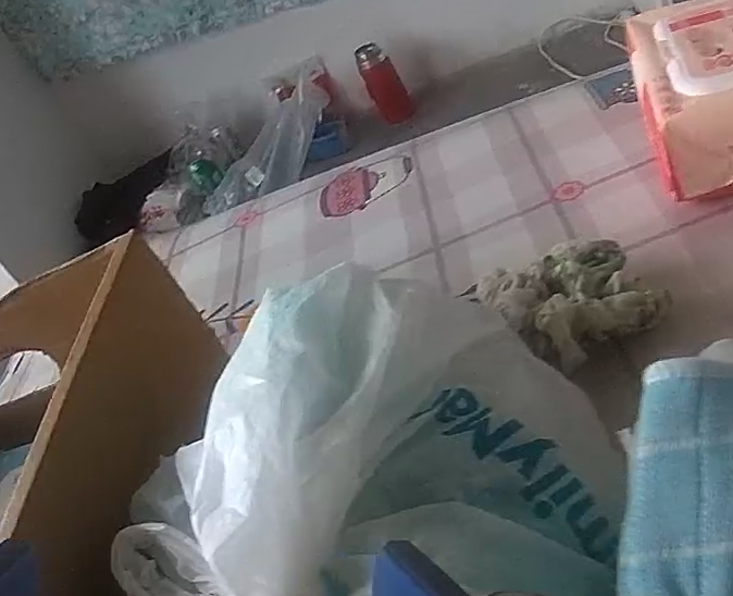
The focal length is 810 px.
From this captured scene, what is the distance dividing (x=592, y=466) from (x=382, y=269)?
0.904ft

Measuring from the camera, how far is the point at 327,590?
0.764 feet

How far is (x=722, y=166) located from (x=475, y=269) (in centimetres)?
15.8

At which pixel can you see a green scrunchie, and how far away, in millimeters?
(584, 297), 366 millimeters

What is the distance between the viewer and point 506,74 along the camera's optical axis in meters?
1.828

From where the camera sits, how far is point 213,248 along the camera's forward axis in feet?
2.194

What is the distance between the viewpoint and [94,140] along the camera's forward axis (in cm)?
206.4

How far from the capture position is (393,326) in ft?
0.978

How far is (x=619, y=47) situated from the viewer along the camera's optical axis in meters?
1.695

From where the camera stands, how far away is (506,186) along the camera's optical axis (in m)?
0.535

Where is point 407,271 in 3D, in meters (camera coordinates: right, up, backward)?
(0.026, 0.017, -0.509)

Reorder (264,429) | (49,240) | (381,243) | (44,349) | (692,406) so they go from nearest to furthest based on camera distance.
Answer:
(692,406)
(264,429)
(44,349)
(381,243)
(49,240)

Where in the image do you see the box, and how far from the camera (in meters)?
(84, 400), 0.349 meters

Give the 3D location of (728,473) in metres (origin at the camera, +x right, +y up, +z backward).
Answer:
(0.101, -0.045, -0.202)

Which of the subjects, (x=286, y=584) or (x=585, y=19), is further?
(x=585, y=19)

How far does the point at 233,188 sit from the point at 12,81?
667 millimetres

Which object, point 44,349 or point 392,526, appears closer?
point 392,526

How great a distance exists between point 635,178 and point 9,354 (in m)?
0.409

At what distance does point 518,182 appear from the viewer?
531 mm
